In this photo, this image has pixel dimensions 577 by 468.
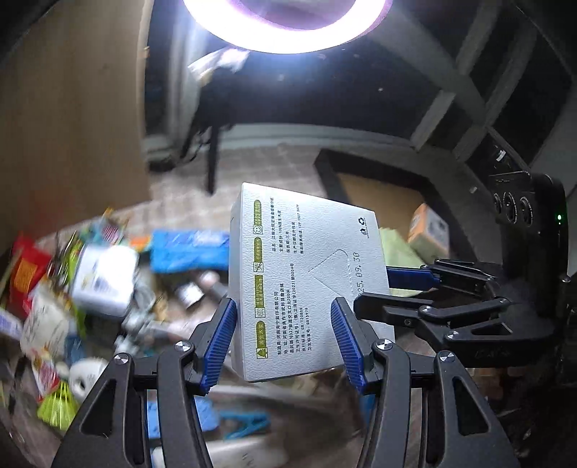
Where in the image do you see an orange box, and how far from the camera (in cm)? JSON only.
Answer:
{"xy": [428, 230], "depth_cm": 34.8}

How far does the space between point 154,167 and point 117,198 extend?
0.10m

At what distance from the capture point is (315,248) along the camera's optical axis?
141 mm

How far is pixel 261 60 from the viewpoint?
0.32 m

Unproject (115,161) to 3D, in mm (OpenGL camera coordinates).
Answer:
(-221, 108, -211)

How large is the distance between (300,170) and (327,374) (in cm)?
35.2

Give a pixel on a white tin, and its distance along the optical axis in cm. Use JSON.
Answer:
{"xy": [105, 281], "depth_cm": 16.0}

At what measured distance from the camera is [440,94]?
55.8cm

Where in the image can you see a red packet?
(25, 273)

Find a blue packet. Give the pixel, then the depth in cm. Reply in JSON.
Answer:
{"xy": [188, 248], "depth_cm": 23.6}

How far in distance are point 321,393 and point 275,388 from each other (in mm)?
49

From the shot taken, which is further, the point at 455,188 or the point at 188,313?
the point at 455,188

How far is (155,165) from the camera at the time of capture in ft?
1.02

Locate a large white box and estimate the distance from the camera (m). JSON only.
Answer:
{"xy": [307, 284], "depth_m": 0.130}

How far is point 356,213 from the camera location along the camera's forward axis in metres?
0.17

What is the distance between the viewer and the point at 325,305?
13.1cm

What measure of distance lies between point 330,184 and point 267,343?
0.32m

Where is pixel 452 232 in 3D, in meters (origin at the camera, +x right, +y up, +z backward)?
(0.412, 0.031, -0.435)

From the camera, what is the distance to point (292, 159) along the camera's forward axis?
0.43 meters

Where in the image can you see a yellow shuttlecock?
(58, 403)

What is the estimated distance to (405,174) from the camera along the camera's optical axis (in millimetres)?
481

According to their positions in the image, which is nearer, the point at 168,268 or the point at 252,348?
the point at 252,348

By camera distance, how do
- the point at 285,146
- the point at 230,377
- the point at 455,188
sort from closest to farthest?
the point at 230,377 < the point at 285,146 < the point at 455,188
